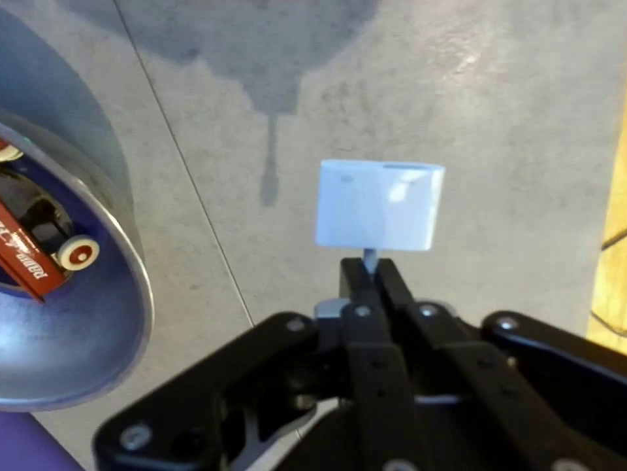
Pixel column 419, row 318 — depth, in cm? 12.6 cm
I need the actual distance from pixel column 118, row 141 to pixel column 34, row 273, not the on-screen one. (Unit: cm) 8.0 cm
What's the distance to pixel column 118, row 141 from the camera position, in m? 0.250 m
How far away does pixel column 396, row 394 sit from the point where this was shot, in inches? 3.5 in
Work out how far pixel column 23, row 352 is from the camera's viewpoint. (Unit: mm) 280 mm
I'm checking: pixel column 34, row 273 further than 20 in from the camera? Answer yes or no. No
